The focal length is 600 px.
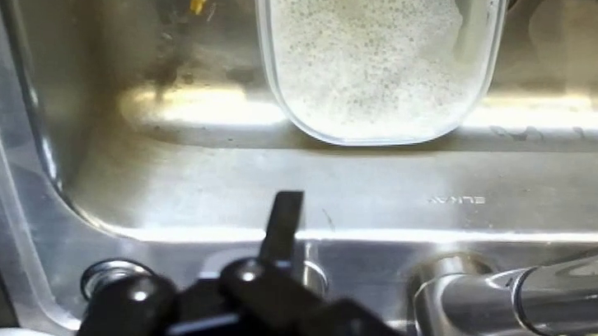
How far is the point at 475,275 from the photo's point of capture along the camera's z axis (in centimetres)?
35.6

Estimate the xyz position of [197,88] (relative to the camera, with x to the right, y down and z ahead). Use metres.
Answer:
(-0.073, -0.058, 0.446)

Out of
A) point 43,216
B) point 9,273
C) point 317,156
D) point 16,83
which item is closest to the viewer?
point 16,83

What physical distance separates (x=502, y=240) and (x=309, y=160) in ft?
0.472

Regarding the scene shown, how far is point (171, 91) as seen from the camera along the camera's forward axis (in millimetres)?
444

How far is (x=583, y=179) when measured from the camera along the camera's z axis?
0.408 metres

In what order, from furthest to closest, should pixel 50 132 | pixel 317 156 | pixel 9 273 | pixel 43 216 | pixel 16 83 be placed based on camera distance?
pixel 317 156 > pixel 9 273 > pixel 43 216 > pixel 50 132 > pixel 16 83

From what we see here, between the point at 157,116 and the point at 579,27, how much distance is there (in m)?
0.313

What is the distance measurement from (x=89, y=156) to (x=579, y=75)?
1.152 feet

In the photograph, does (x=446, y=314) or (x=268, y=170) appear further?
(x=268, y=170)

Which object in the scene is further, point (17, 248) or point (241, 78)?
point (241, 78)

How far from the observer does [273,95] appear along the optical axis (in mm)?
441

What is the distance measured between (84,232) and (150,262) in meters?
0.042

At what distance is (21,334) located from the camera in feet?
1.351

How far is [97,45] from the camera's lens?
402mm

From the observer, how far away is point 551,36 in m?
0.428

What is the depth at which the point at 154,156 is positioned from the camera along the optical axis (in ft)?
1.403

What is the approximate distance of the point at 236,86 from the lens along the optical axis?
1.460ft

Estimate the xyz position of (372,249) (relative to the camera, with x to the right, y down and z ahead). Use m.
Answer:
(0.046, 0.050, 0.369)

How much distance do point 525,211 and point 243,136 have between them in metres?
0.202

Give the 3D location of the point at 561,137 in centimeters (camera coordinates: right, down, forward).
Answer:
(19.9, -2.3, 44.0)

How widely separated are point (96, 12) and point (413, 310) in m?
0.277

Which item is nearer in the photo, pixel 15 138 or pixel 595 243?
pixel 15 138
